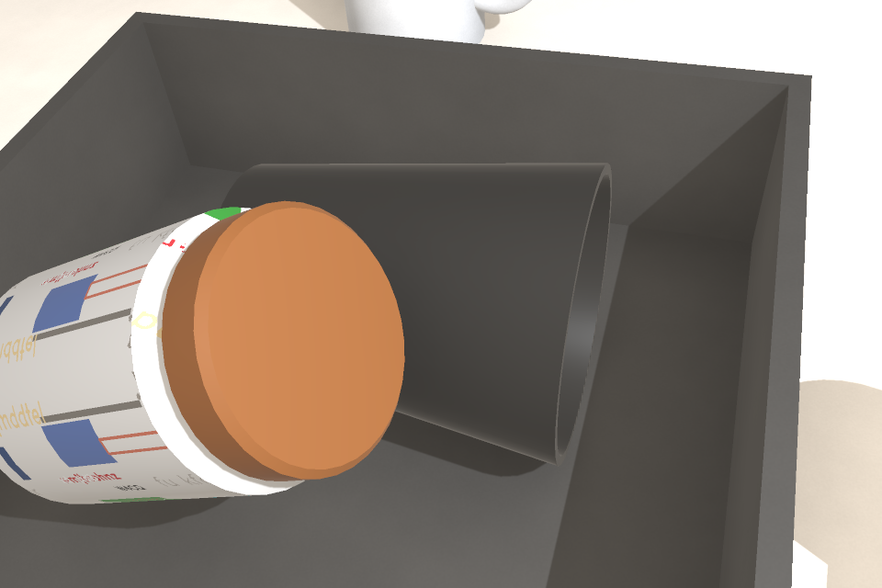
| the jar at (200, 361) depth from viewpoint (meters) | 0.186 |
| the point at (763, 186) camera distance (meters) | 0.342 |
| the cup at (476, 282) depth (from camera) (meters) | 0.246 |
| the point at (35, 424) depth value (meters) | 0.223 |
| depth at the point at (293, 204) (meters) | 0.212 |
